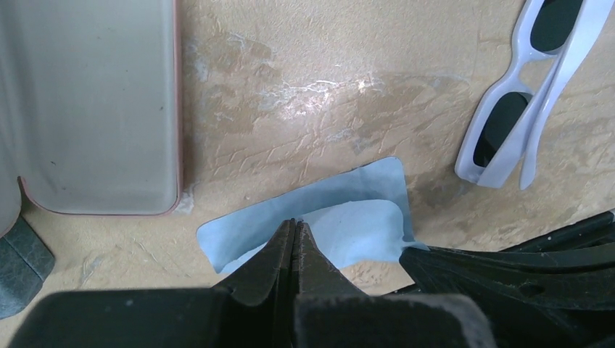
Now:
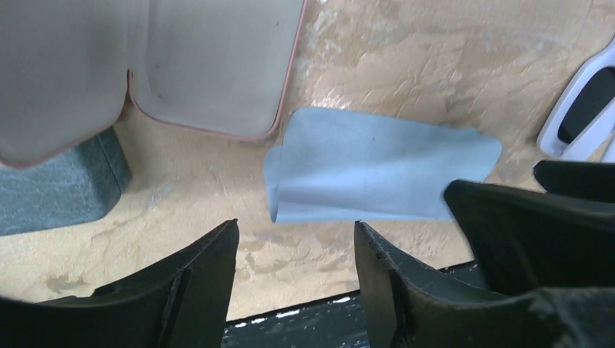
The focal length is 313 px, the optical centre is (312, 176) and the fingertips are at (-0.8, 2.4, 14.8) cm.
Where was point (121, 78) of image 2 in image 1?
[9, 188]
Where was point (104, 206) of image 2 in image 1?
[20, 302]
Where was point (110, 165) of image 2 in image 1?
[24, 259]
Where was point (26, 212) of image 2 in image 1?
out of view
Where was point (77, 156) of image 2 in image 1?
out of view
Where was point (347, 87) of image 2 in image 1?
[248, 150]
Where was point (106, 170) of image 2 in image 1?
[20, 265]
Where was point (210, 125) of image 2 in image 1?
[117, 209]
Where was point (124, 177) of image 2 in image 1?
[45, 263]
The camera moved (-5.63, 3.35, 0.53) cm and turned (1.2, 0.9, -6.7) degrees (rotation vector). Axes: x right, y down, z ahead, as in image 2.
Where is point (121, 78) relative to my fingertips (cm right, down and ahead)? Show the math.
In image 1: (9, 188)
Lens distortion: small
With the camera's turn undone = (9, 188) rotated by (-1.2, -0.9, 6.7) degrees = (0, 159)
Disparity in x = 0 - 121 = -121 px
Pixels from centre = 0 - 312 = -312 px
Depth = (focal length · move right - pixels from centre · move ahead) / disparity = (313 · (-5.63) - (-312) · 0.53) / (-121) = (-1762.19 - (-165.36)) / (-121) = -1596.83 / (-121) = 13.2 cm
Right of the camera ≈ -8.2 cm
Down from the camera ≈ -4.2 cm
Offset = (right, down, depth) - fingertips = (-8.2, -4.2, 13.2) - (-0.8, 2.4, 14.8) = (-7.4, -6.6, -1.6) cm
Between the fingers? no
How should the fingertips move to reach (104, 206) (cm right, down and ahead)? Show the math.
In image 1: (20, 302)
Lens distortion: small
With the camera's turn undone = (20, 302) rotated by (-1.2, -0.9, 6.7) degrees = (-5, 276)
Disparity in x = -5 - 104 = -109 px
Pixels from centre = -5 - 312 = -317 px
Depth = (focal length · move right - pixels from centre · move ahead) / disparity = (313 · (-5.63) - (-317) · 0.53) / (-109) = (-1762.19 - (-168.01)) / (-109) = -1594.18 / (-109) = 14.6 cm
Right of the camera = (x - centre x) · depth / focal length = (104 - 312) · 14.6 / 313 = -9.7 cm
Down from the camera = (y - centre y) · depth / focal length = (206 - 176) · 14.6 / 313 = 1.4 cm
Offset = (right, down, depth) - fingertips = (-9.7, 1.4, 14.6) - (-0.8, 2.4, 14.8) = (-8.9, -1.0, -0.2) cm
Between the fingers? no
